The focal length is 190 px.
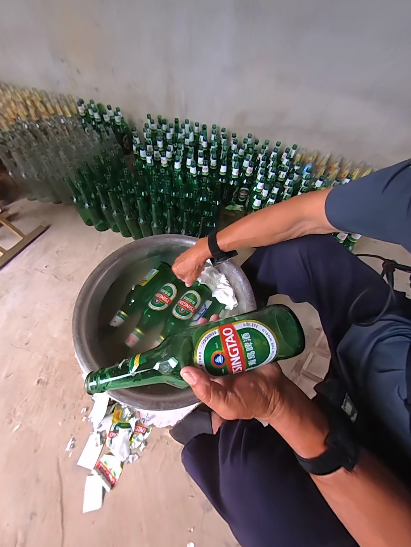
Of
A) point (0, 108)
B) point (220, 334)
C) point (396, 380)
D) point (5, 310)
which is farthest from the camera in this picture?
point (0, 108)

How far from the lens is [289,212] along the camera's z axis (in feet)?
1.080

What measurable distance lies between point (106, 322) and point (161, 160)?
3.133ft

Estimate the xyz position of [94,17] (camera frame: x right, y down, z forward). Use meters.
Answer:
(-0.620, -1.438, 1.072)

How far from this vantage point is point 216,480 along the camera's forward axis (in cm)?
28.6

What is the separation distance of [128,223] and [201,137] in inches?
31.46

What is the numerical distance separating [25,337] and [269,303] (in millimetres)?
1000

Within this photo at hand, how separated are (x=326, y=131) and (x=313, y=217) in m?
1.278

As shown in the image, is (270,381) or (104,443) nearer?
(270,381)

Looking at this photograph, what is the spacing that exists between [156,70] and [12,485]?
1994 mm

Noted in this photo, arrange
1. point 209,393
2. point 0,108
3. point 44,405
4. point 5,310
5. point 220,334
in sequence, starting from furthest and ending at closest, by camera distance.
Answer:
point 0,108 → point 5,310 → point 44,405 → point 220,334 → point 209,393

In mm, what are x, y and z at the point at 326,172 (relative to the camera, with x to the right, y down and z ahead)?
(788, -661, 1243)

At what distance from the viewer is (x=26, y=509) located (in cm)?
49.5

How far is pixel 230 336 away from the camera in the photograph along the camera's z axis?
0.220 m

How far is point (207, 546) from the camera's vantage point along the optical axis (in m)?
0.484

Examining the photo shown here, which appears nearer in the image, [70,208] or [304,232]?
[304,232]

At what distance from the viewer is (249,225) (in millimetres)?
369

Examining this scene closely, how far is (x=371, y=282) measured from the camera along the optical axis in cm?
43.5

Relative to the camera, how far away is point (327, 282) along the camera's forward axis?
1.460ft

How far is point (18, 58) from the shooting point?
1.330m

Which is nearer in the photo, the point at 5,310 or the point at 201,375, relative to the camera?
the point at 201,375

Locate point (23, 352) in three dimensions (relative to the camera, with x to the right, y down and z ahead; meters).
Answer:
(-0.654, 0.286, 0.687)

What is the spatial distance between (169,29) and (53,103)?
96.0 cm
